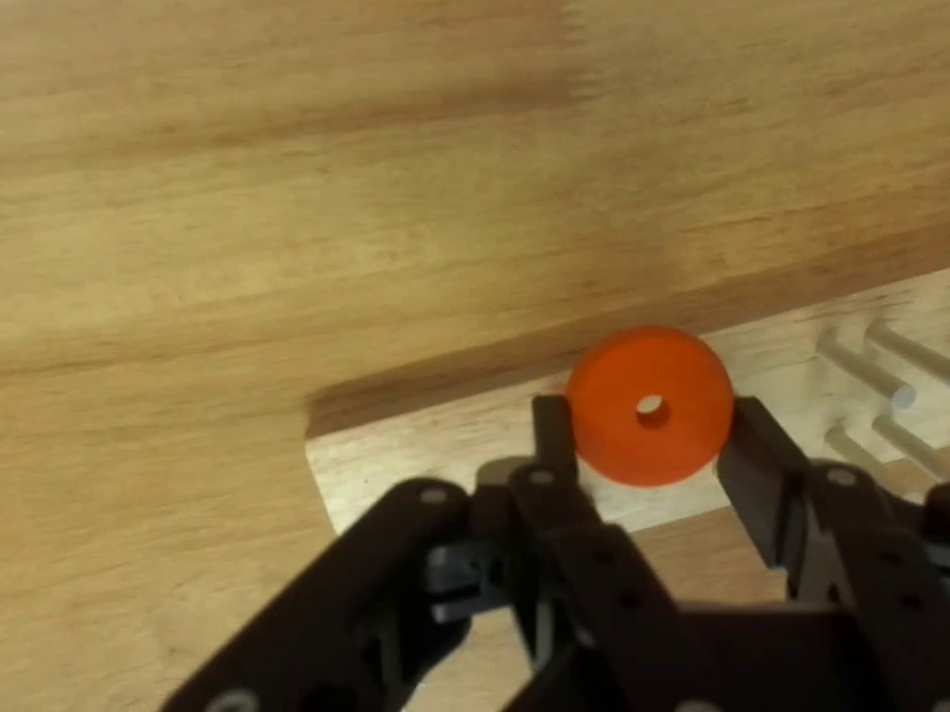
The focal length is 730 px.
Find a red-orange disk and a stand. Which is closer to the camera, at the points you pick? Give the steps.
Red-orange disk: at (648, 457), depth ≈ 15.5 cm
Stand: at (435, 441), depth ≈ 19.4 cm
Compare the depths: 15.5 < 19.4
Answer: red-orange disk
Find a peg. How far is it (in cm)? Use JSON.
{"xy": [867, 371], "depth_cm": 18.2}
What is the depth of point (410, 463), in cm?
19.5
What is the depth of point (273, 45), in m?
0.166
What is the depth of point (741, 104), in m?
0.182
